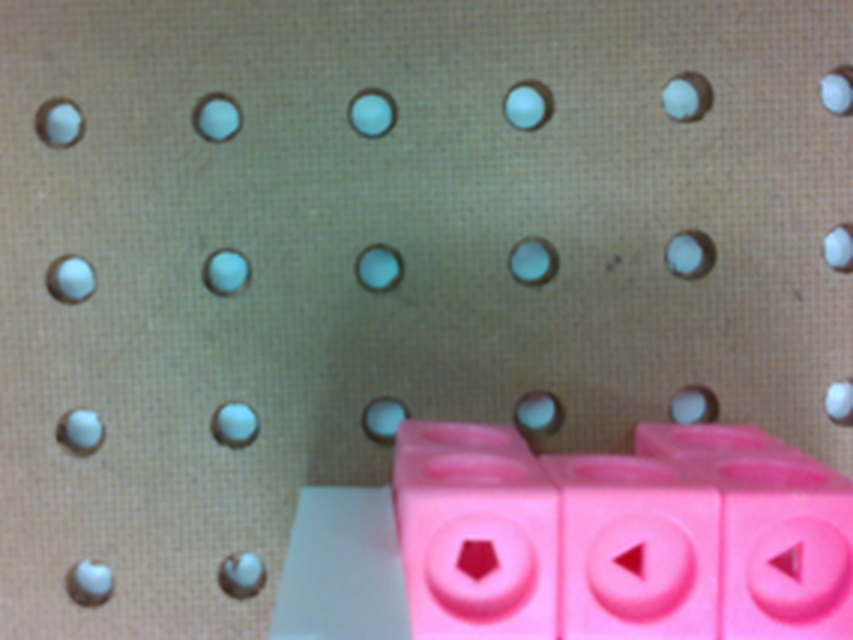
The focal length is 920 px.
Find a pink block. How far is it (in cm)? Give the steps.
Position in the image: (639, 524)
Opposite edges: (564, 547), (719, 547)
Span in the image = 719 - 564 = 155 px
Actual span ≈ 1.9 cm
Depth = focal length * actual span / span in the image = 920 * 1.9 / 155 = 11.3 cm
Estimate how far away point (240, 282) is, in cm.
15.3
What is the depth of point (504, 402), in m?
0.15
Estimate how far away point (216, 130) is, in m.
0.15
